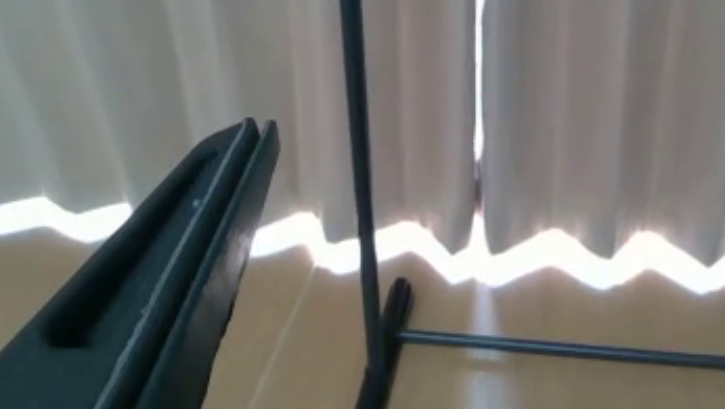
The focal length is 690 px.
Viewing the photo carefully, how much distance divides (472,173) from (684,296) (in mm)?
400

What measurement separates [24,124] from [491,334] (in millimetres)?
875

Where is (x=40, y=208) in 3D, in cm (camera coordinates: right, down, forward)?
(-59.5, 0.4, 138.0)

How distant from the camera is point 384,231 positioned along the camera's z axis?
1198 millimetres

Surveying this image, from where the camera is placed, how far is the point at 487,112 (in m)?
0.996

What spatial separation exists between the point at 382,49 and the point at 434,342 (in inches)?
17.52

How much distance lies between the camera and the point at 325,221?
1186 millimetres

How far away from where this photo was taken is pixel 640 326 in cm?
100.6

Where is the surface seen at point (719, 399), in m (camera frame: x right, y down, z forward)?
(0.495, 0.273, 0.887)

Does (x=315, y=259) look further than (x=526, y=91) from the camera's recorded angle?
Yes

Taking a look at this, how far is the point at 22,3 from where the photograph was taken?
1.123m

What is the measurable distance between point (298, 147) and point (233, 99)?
12.8cm

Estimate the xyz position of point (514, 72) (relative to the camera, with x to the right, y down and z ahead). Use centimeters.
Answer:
(21.9, -19.1, 94.9)

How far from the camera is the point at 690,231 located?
1.038 m

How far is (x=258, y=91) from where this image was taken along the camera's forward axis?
3.596 feet

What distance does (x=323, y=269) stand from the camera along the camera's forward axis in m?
1.170

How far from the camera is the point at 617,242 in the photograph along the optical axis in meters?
1.066

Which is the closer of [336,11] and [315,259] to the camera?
[336,11]

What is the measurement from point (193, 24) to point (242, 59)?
8.6 centimetres

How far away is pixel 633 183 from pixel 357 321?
480mm
